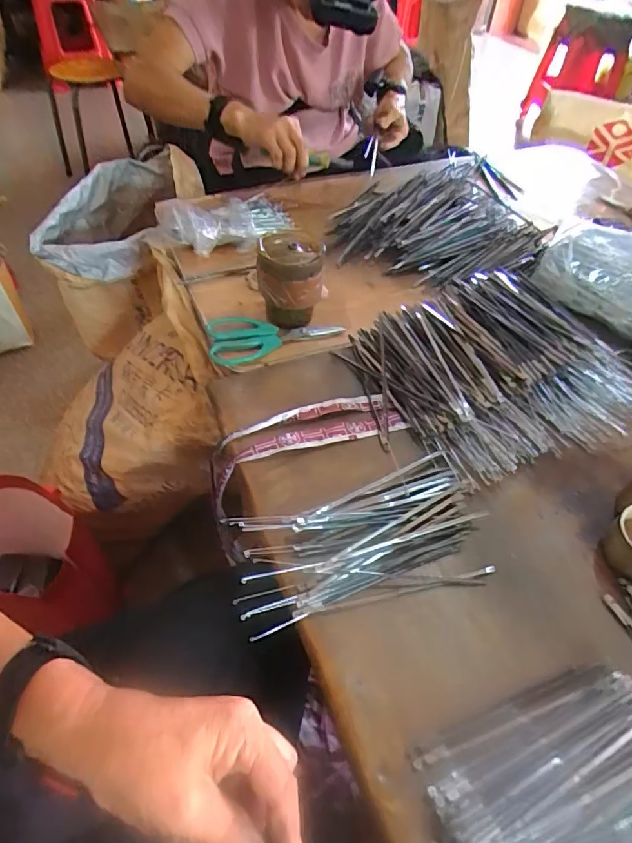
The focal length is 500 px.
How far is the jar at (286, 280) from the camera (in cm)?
65.6
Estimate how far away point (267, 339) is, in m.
0.661
